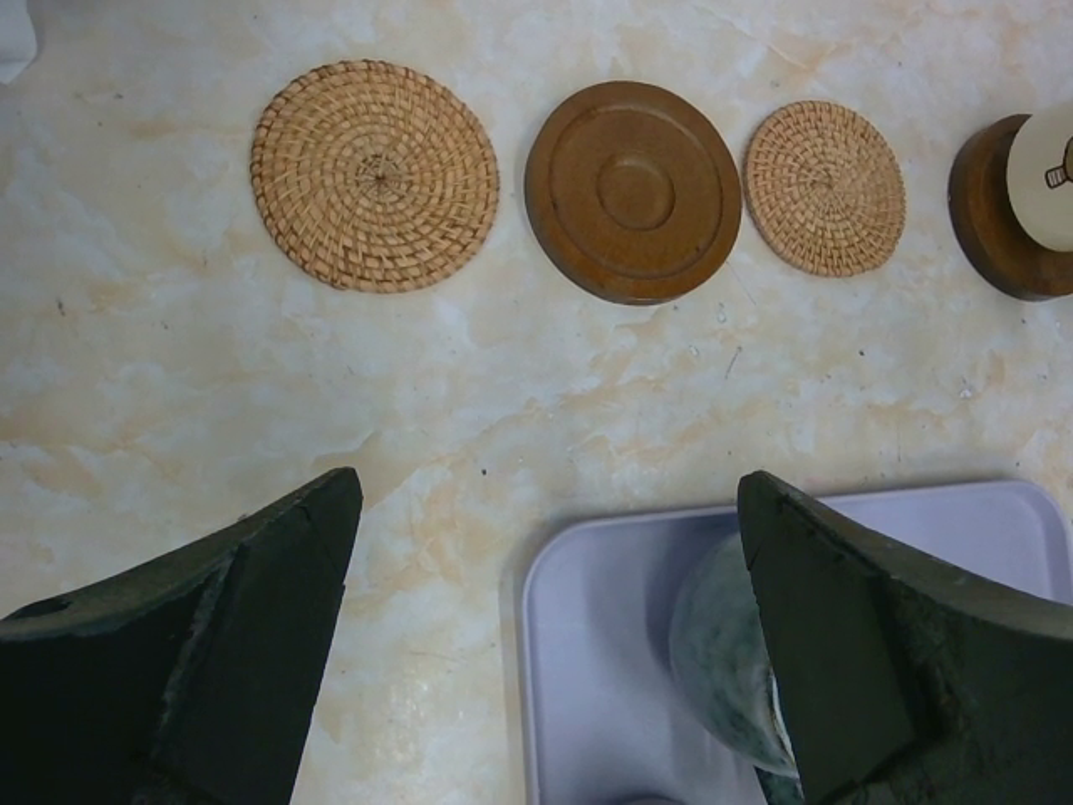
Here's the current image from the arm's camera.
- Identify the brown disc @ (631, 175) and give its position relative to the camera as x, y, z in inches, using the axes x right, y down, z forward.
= [1.6, -4.3, 12.4]
